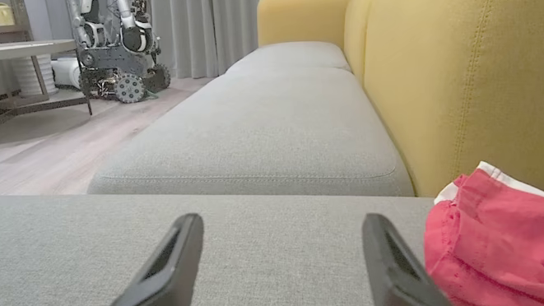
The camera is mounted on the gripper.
Between the surface at (335, 60) and the surface at (364, 201), how far is it? Tell me briefly.
Close to 1.53 m.

Between the surface at (186, 229) and the surface at (183, 66), how far is it? Tell me briefly.
Close to 3.85 m.

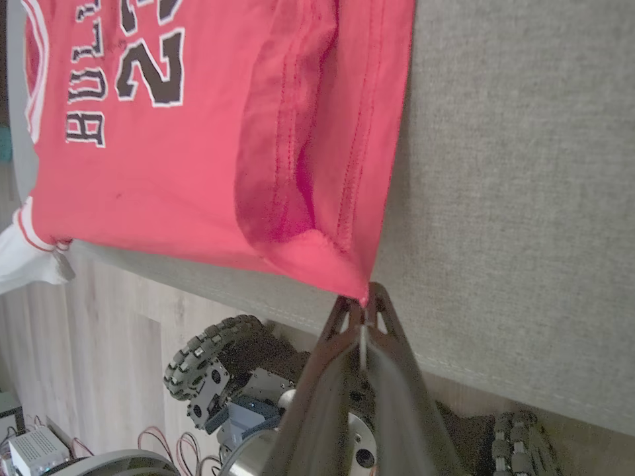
Between the surface at (597, 194) and the surface at (631, 122), how far is it? Tell me briefly.
Close to 0.02 m.

Between the surface at (521, 194) and the surface at (467, 311), how far is it? Tell me briefly.
Close to 0.05 m.

